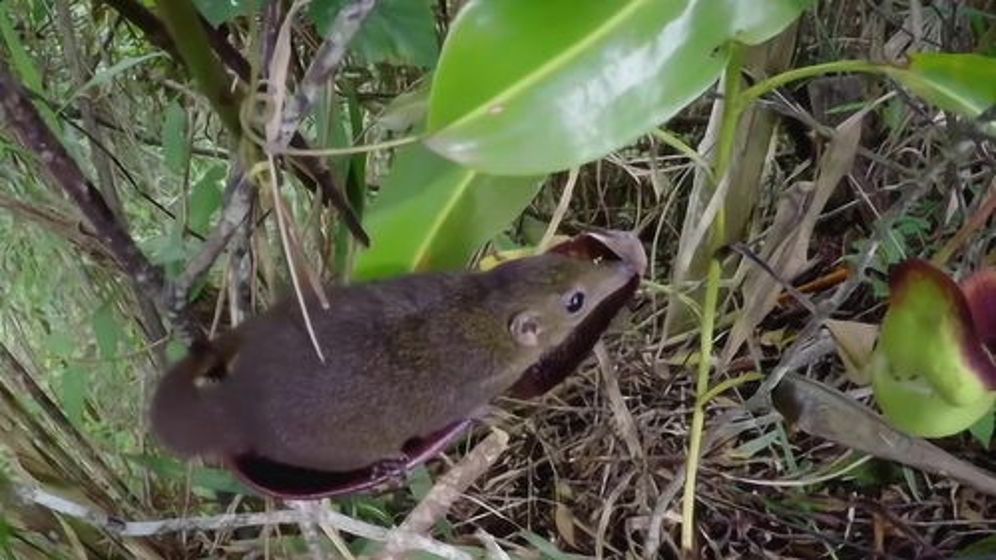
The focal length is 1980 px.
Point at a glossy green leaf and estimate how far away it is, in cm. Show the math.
Location: (437, 214)
Opposite edges: (357, 260), (534, 178)
Span in pixels = sqrt((534 - 357)^2 + (260 - 178)^2) = 195 px
Actual span ≈ 7.3 cm
Distance from the camera = focal length * actual span / span in pixels = 1980 * 7.3 / 195 = 74.1 cm
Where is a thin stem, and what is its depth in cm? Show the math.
Location: (710, 297)
Opposite edges: (686, 553), (738, 46)
Span in pixels = sqrt((738 - 686)^2 + (553 - 46)^2) = 510 px
Actual span ≈ 18.6 cm
Distance from the camera = focal length * actual span / span in pixels = 1980 * 18.6 / 510 = 72.2 cm
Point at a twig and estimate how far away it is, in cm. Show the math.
Location: (216, 238)
Opposite edges: (174, 311), (248, 178)
Span in pixels = sqrt((248 - 174)^2 + (311 - 178)^2) = 152 px
Actual span ≈ 5.4 cm
Distance from the camera = focal length * actual span / span in pixels = 1980 * 5.4 / 152 = 70.3 cm
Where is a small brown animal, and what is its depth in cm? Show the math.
Location: (383, 369)
Opposite edges: (160, 437), (634, 285)
Span in pixels = sqrt((634 - 160)^2 + (437 - 285)^2) = 498 px
Actual span ≈ 17.2 cm
Distance from the camera = focal length * actual span / span in pixels = 1980 * 17.2 / 498 = 68.4 cm
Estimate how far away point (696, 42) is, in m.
0.670
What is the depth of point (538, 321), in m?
0.747
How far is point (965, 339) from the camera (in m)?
0.642
